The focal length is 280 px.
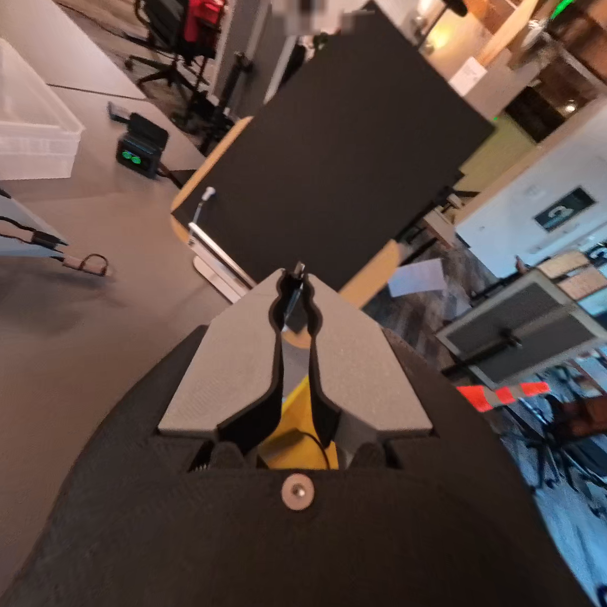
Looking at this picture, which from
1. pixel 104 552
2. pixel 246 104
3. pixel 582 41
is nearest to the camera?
pixel 104 552

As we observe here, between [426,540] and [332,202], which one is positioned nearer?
[426,540]

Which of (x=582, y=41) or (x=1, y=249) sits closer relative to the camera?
(x=1, y=249)

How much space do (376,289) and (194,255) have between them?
35.6 cm

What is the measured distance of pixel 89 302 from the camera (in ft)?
1.272

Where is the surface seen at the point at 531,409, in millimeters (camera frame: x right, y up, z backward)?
(2407, -1109, -3020)

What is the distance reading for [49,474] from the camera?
27.7cm

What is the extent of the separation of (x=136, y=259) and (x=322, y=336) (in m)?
0.485

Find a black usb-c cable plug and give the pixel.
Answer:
(297,273)

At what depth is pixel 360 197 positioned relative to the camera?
0.437 meters

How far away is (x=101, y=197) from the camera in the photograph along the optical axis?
0.498 m

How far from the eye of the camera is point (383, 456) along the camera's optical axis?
0.060 meters

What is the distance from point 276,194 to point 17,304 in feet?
1.215

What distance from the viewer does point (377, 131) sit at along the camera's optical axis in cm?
43.4

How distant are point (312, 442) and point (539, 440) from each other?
2.817 metres

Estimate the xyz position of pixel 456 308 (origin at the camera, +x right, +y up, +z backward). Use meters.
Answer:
(1.980, -0.048, -3.652)

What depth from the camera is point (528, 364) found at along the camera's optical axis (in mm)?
780

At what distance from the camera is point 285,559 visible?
0.043 meters
